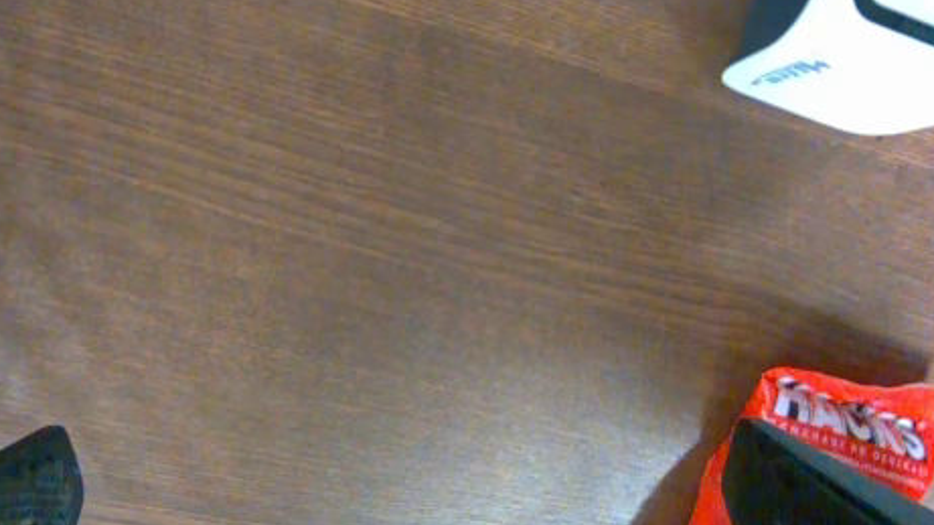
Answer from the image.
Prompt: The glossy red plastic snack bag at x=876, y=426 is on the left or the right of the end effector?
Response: Right

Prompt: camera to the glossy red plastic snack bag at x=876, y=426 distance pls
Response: 30.3 centimetres

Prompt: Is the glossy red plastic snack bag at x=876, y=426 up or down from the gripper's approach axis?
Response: Down

